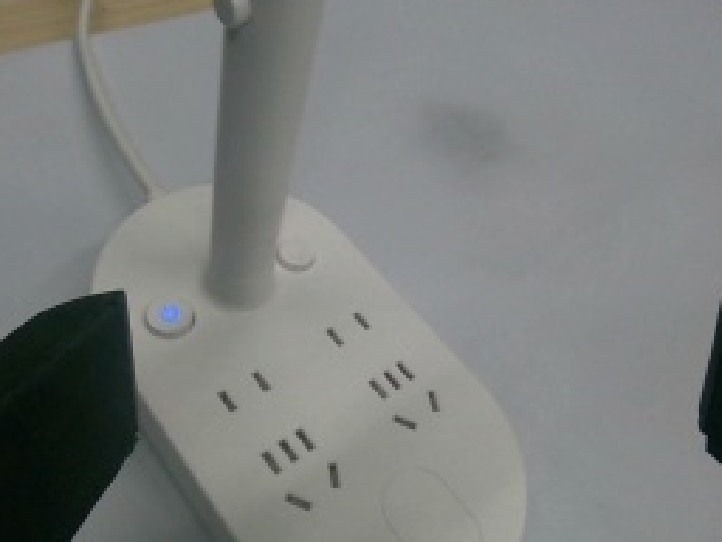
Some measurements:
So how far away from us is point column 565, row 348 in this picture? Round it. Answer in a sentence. From where the picture was taken, point column 565, row 348 is about 28 centimeters away.
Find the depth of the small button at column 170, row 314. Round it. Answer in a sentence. The range from the camera to the small button at column 170, row 314 is 20 centimeters.
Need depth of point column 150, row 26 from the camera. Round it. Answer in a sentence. The distance from the camera to point column 150, row 26 comes out to 34 centimeters.
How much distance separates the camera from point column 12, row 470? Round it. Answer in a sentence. The camera is separated from point column 12, row 470 by 6 centimeters.
